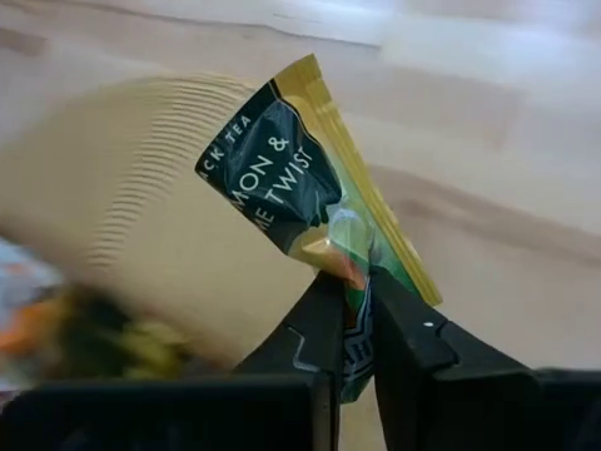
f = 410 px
1. Which is closest to the camera between point (x=491, y=310) and point (x=387, y=313)?
(A) point (x=387, y=313)
(B) point (x=491, y=310)
A
2. what is distance of point (x=542, y=279) to the camera
(A) 12 centimetres
(B) 7 centimetres
(C) 4 centimetres
(D) 19 centimetres
D
3. For this image, is the camera closer to point (x=11, y=229) or not, when compared with point (x=262, y=191)?
(A) Yes
(B) No
B
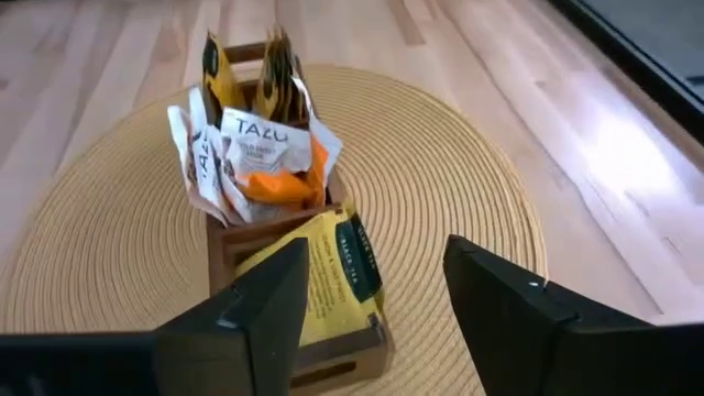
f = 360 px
4. Which is closest to the camera between point (x=43, y=272) and point (x=23, y=204)?
(A) point (x=23, y=204)
(B) point (x=43, y=272)
B
5. what is distance of point (x=287, y=18) to the camera
(A) 43 centimetres
(B) 22 centimetres
(C) 11 centimetres
A
6. For this image, is the camera closer to point (x=69, y=215) or not, when compared with point (x=403, y=328)?
(A) Yes
(B) No
B
